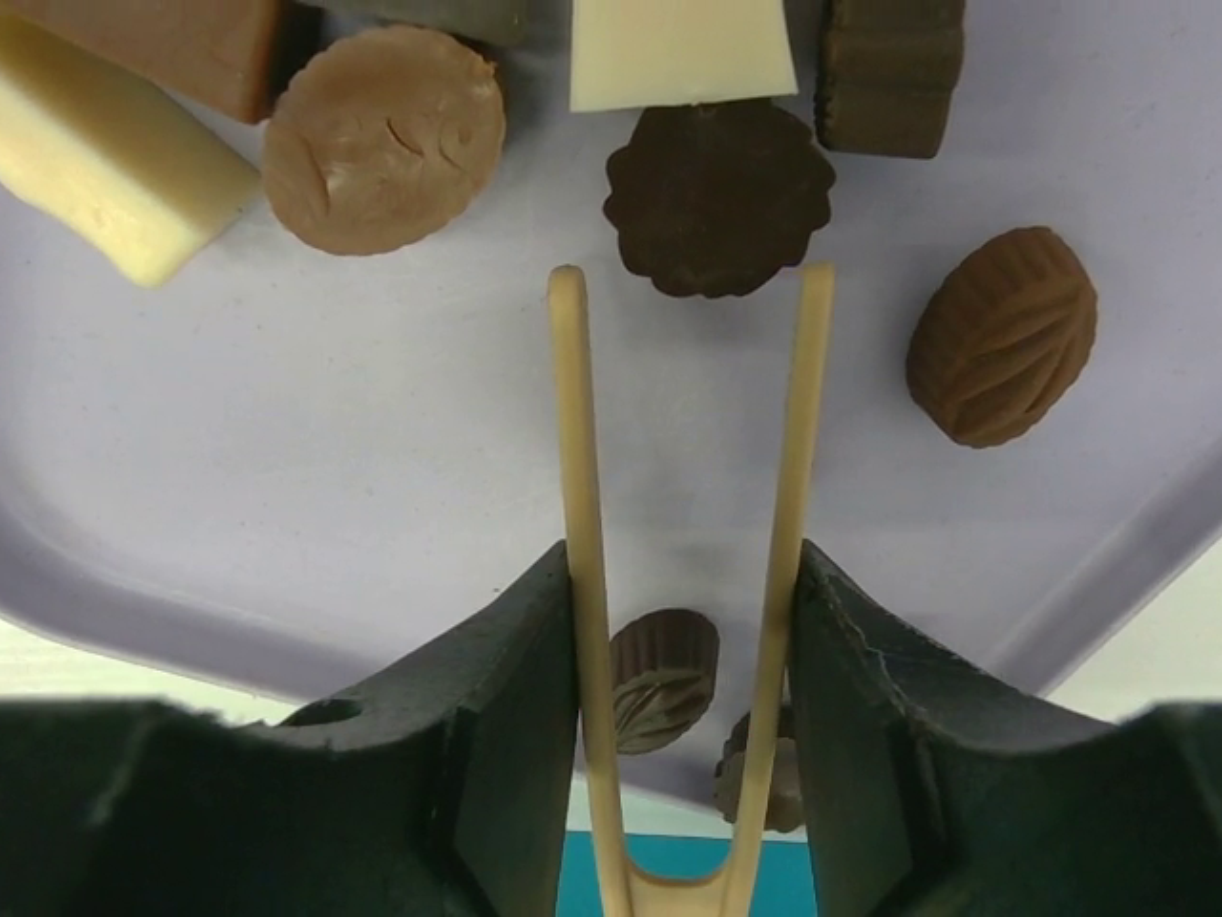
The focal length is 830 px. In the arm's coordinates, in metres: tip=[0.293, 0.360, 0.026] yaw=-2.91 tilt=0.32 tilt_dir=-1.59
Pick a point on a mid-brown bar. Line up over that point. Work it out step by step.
Mid-brown bar: at (222, 48)
Spot straight below the gripper: (678, 507)
Gap right in the image ≈ -0.054 m
Gap up in the image ≈ 0.084 m
Image right, in the arm's axes = (cos(yaw), sin(yaw)) = (cos(-2.91), sin(-2.91)) = (-0.973, -0.230)
Image up, in the arm's axes = (-sin(yaw), cos(yaw)) = (0.230, -0.973)
Move = gap right · image right + gap up · image up = -0.054 · (-0.973, -0.230) + 0.084 · (0.230, -0.973) = (0.072, -0.069) m
New position = tip + move = (0.293, 0.360) + (0.072, -0.069) = (0.365, 0.291) m
Length of the move = √(0.072² + (-0.069)²) = 0.100 m
Lined up to begin with (within 0.02 m)? 0.100 ≥ 0.02, so no
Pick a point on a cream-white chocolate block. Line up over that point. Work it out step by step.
Cream-white chocolate block: at (665, 52)
Spot straight below the gripper: (678, 507)
Gap right in the image ≈ -0.003 m
Gap up in the image ≈ 0.084 m
Image right, in the arm's axes = (cos(yaw), sin(yaw)) = (cos(-2.91), sin(-2.91)) = (-0.973, -0.230)
Image up, in the arm's axes = (-sin(yaw), cos(yaw)) = (0.230, -0.973)
Move = gap right · image right + gap up · image up = -0.003 · (-0.973, -0.230) + 0.084 · (0.230, -0.973) = (0.022, -0.081) m
New position = tip + move = (0.293, 0.360) + (0.022, -0.081) = (0.315, 0.279) m
Length of the move = √(0.022² + (-0.081)²) = 0.084 m
Lined up to begin with (within 0.02 m)? 0.084 ≥ 0.02, so no
